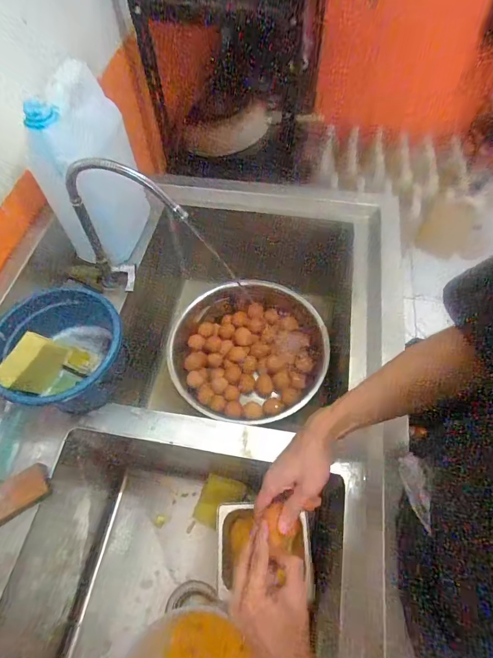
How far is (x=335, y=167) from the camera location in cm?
164.1

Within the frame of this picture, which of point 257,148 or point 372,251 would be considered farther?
point 257,148

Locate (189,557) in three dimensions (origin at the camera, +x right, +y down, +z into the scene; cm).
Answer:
(-11.8, 47.2, 76.9)

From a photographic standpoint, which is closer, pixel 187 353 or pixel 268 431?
pixel 268 431

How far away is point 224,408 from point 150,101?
87.1 centimetres

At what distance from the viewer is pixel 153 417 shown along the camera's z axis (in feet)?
2.04

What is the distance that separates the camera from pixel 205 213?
2.935 ft

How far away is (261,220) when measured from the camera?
895 mm

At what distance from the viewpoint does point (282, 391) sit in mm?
892

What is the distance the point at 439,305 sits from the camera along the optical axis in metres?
1.72

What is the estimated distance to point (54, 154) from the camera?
0.59 meters

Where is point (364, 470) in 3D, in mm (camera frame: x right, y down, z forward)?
(183, 219, 575)

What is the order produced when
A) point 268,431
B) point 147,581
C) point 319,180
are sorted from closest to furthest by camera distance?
point 268,431 < point 147,581 < point 319,180

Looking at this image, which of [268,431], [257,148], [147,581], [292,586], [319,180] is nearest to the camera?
[292,586]

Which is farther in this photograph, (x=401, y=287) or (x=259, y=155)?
(x=401, y=287)

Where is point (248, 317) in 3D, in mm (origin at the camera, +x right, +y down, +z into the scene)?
(6, -29, 963)

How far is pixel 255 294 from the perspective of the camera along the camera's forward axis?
0.95 metres

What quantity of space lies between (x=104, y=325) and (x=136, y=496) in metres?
0.41

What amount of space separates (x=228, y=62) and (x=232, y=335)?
74.8 centimetres

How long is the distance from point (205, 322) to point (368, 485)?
53.3 cm

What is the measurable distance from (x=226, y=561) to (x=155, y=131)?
1.13 meters

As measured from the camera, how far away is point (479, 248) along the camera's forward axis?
1.75m

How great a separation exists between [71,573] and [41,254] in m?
0.59
